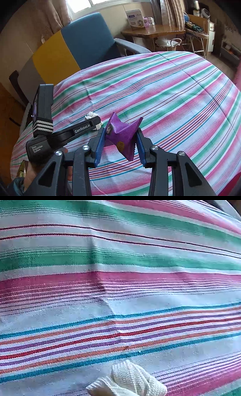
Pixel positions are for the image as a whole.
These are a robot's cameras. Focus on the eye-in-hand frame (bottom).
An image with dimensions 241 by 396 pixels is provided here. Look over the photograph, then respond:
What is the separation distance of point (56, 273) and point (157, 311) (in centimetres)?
8.2

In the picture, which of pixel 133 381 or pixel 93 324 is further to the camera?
pixel 93 324

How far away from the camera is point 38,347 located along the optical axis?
131 mm

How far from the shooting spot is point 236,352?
0.168 metres

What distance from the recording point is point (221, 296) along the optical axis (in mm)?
202

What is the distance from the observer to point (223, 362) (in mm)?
158

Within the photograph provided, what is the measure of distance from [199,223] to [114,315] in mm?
166

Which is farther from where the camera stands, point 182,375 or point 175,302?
point 175,302

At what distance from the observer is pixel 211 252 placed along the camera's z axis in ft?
0.780

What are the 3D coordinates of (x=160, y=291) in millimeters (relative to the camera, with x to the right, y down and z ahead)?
(34, -6, 184)

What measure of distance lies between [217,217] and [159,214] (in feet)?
0.347

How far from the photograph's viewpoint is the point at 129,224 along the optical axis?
0.651 feet

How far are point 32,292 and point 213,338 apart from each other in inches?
5.75

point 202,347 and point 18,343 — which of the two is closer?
point 18,343

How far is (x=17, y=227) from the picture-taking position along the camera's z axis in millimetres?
147

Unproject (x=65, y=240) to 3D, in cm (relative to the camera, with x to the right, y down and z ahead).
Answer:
(-4.2, -4.6, 16.2)

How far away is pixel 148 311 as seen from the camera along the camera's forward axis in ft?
0.551
